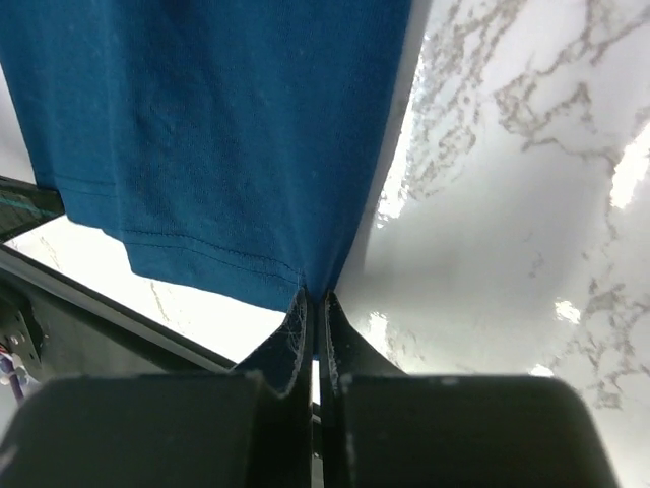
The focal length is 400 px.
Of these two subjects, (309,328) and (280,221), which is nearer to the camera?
(309,328)

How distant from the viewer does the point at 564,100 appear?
0.092 m

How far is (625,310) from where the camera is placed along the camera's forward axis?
103 mm

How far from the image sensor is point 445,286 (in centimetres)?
12.7

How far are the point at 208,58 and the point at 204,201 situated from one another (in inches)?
2.15

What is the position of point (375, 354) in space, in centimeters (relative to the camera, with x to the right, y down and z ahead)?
(1.1, 2.4, 8.7)

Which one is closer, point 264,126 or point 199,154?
point 264,126

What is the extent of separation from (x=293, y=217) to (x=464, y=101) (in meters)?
0.068

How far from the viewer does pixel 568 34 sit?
8.7 centimetres

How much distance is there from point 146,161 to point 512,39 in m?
0.143

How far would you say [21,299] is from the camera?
316 mm

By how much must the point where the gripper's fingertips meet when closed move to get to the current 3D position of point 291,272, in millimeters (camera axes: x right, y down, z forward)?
(-10, -10, 6)

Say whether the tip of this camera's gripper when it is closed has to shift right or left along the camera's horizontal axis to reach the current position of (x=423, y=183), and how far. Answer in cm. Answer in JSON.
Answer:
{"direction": "right", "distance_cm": 3.1}

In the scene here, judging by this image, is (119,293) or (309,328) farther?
(119,293)

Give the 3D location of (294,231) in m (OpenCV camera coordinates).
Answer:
(-0.011, -0.005, 0.145)

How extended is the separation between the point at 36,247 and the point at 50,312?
57 millimetres

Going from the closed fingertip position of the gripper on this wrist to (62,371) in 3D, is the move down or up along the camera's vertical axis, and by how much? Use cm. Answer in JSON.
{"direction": "down", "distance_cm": 8.7}

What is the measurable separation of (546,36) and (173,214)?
0.150 meters

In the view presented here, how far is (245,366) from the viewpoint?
0.081 meters

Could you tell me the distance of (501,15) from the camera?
0.092m

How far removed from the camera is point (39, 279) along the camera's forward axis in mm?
295

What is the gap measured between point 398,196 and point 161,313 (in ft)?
0.529

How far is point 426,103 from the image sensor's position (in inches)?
4.25

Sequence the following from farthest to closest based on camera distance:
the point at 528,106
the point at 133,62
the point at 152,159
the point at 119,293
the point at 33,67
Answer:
the point at 119,293, the point at 33,67, the point at 152,159, the point at 133,62, the point at 528,106

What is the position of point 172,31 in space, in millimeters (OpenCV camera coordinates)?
(-53, -75, 138)

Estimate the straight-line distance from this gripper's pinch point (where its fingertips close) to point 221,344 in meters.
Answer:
0.081

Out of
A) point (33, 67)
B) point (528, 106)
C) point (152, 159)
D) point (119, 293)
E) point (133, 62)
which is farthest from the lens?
point (119, 293)
